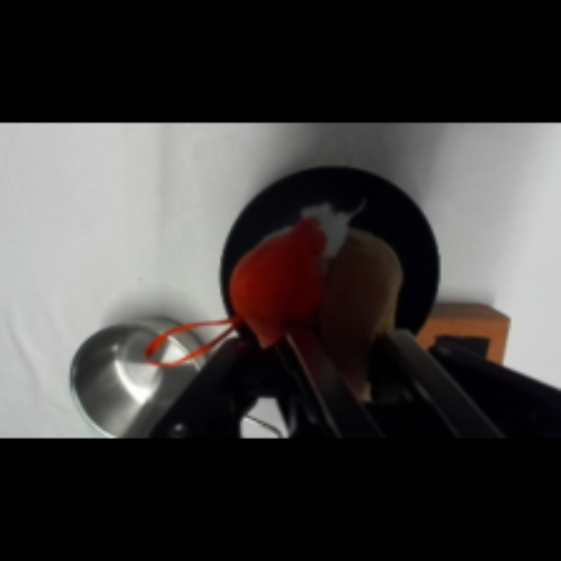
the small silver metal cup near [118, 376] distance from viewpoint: 33cm.
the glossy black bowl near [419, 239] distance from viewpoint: 24cm.
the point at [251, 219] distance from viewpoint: 24cm.
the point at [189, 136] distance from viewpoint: 28cm.
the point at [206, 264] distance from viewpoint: 31cm.
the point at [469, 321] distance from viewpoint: 27cm.
